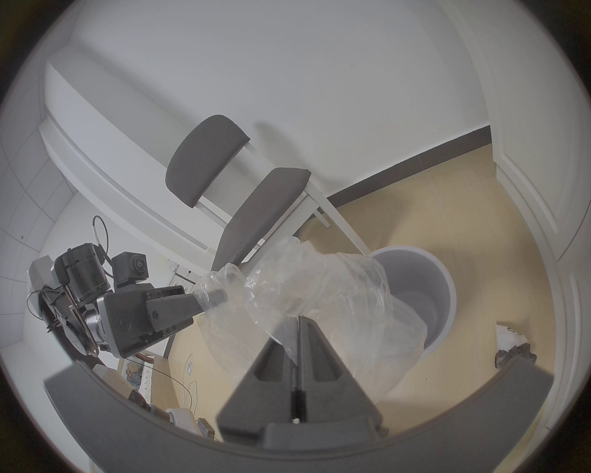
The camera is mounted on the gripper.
[request] Which is nearer in depth, the point at (347, 210) or the point at (275, 123)? Tell me briefly.
[reply] It looks like the point at (275, 123) is nearer.
[request] camera to the point at (318, 149) distance pls
Tell me briefly.
[reply] About 67.2 centimeters from the camera.
[request] Range to the point at (364, 251)? Tell me briefly.
[reply] It's 50.8 centimeters away.
[request] How far away from the viewer does the point at (226, 107) sit? Tell me briefly.
[reply] Depth: 55.9 centimeters.
[request] If I'm looking through this camera, how far away is the point at (163, 333)? Tell me briefly.
[reply] It's 10.4 centimeters away.
[request] Kindly provide the distance between the point at (364, 251) and the point at (347, 210). Tell me briefly.
[reply] About 38.5 centimeters.
